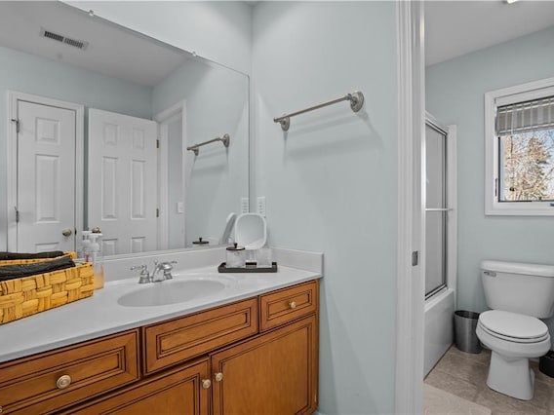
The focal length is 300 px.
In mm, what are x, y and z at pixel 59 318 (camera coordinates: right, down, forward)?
(-635, 324, 863)

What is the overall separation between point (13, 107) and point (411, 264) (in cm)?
170

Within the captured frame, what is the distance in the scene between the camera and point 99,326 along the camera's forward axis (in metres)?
0.81

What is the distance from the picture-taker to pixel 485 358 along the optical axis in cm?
230

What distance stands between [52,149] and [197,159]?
0.70 metres

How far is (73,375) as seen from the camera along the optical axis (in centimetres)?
76

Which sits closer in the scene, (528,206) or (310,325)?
(310,325)

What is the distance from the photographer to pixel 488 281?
7.65 ft

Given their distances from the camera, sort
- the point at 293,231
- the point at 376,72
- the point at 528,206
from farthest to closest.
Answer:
1. the point at 528,206
2. the point at 293,231
3. the point at 376,72

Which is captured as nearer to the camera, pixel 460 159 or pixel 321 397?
pixel 321 397

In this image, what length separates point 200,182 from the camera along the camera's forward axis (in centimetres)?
175

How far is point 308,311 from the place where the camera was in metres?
1.48

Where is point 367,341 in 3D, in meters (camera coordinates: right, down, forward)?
(0.42, 0.62, 1.38)

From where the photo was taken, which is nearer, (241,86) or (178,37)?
(178,37)

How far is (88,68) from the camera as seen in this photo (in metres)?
1.33

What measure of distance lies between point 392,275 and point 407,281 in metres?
0.07

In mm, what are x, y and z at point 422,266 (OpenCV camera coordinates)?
(632, 256, 1302)

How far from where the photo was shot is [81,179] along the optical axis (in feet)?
4.26

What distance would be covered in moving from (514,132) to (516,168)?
0.98 ft

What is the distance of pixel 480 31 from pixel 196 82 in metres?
2.14

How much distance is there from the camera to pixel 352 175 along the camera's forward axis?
1.43 meters

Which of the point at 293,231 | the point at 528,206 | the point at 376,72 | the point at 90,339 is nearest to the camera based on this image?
the point at 90,339

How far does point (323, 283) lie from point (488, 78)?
7.53 ft
